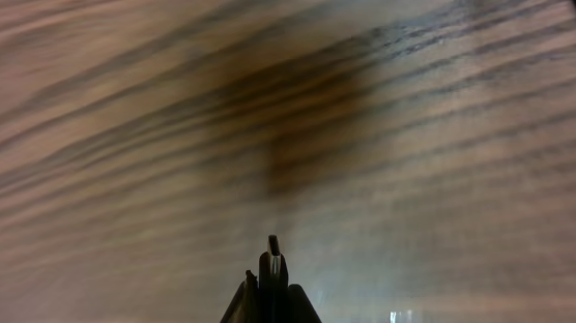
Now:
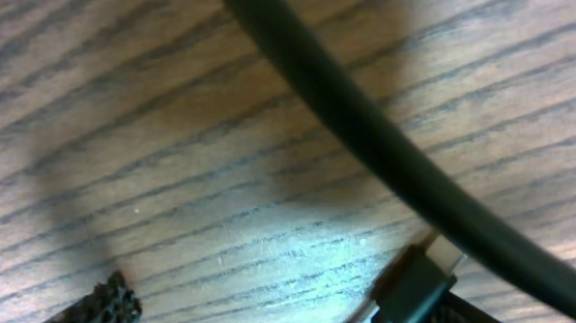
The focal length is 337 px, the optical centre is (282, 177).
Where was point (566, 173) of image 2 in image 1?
out of view
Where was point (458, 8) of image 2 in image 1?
out of view
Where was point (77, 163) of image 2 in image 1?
[346, 157]
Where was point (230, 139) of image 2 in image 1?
[461, 154]
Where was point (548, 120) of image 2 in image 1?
out of view
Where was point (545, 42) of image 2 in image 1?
out of view
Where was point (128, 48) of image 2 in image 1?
[415, 86]
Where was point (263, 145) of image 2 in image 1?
[482, 162]
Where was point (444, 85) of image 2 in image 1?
out of view
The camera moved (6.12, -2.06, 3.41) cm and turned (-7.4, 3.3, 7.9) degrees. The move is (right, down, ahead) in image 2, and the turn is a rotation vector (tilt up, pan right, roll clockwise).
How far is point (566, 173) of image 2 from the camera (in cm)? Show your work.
Match in image 1: out of view, so can't triangulate
Depth by eye ~ 7.9 cm
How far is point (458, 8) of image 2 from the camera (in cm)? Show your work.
Match in image 1: out of view, so can't triangulate
Depth by eye ~ 6.4 cm
